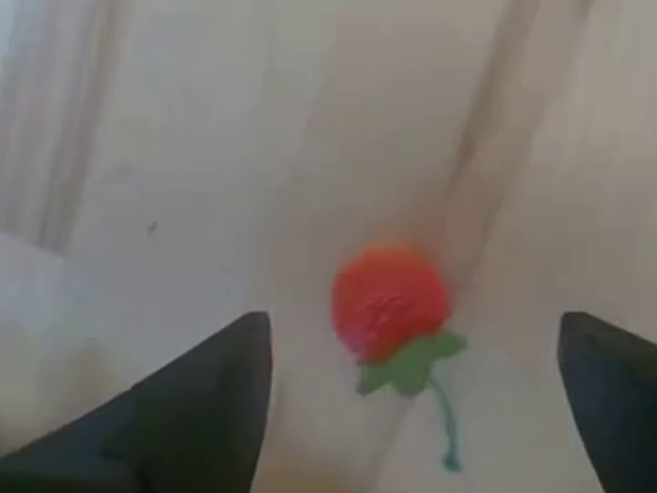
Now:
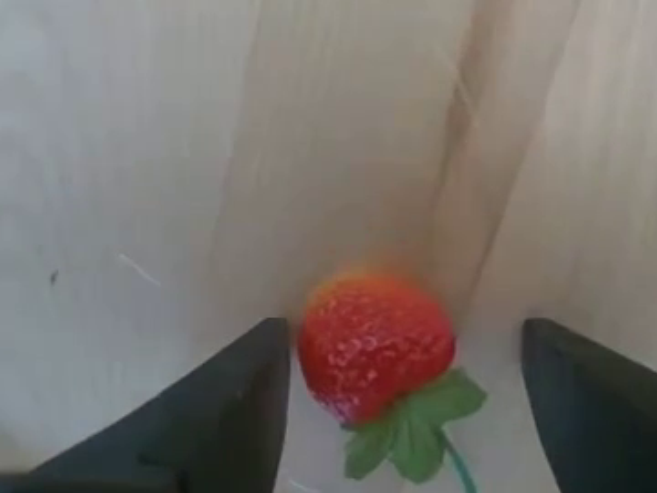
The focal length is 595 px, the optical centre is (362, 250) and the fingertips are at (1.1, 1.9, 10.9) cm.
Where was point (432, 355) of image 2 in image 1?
[431, 311]
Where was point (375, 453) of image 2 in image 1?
[378, 380]
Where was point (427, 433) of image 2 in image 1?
[419, 370]
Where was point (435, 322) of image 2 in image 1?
[436, 286]
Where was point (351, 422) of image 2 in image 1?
[363, 353]
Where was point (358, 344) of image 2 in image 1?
[374, 295]
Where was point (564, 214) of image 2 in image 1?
[547, 214]
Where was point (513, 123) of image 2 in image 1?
[511, 145]
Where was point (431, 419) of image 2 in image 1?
[424, 358]
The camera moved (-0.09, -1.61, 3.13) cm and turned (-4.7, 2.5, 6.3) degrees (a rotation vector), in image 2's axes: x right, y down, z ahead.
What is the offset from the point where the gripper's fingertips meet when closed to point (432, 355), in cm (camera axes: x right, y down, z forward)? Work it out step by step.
In image 1: (431, 311)
Lens distortion: small
Corrected for the turn = (431, 311) rotated by (4.7, -2.5, -6.3) degrees = (408, 255)
Disparity in y = 255 - 355 = -100 px
Pixels from centre = 255 - 250 = 5 px
Depth = (focal length * move down - pixels from centre * move ahead) / disparity = (595 * (-1.61) - 5 * 3.13) / (-100) = (-957.95 - 15.65) / (-100) = -973.6 / (-100) = 9.7 cm
Right of the camera = (x - centre x) * depth / focal length = (432 - 362) * 9.7 / 595 = 1.1 cm
Down from the camera = (y - centre y) * depth / focal length = (355 - 250) * 9.7 / 595 = 1.7 cm
From the fingertips = (right, down, depth) - fingertips = (1.1, 1.7, 9.7) - (1.1, 1.9, 10.9) = (0.0, -0.2, -1.2) cm
Between the fingers? yes
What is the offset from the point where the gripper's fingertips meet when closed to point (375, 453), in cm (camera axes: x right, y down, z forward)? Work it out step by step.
In image 1: (378, 380)
Lens distortion: small
Corrected for the turn = (378, 380) rotated by (4.7, -2.5, -6.3) degrees = (363, 329)
Disparity in y = 329 - 453 = -124 px
Pixels from centre = 329 - 250 = 79 px
Depth = (focal length * move down - pixels from centre * move ahead) / disparity = (595 * (-1.61) - 79 * 3.13) / (-124) = (-957.95 - 247.27) / (-124) = -1205.22 / (-124) = 9.7 cm
Right of the camera = (x - centre x) * depth / focal length = (375 - 362) * 9.7 / 595 = 0.2 cm
Down from the camera = (y - centre y) * depth / focal length = (453 - 250) * 9.7 / 595 = 3.3 cm
From the fingertips = (right, down, depth) - fingertips = (0.2, 3.3, 9.7) - (1.1, 1.9, 10.9) = (-0.9, 1.4, -1.2) cm
Between the fingers? yes
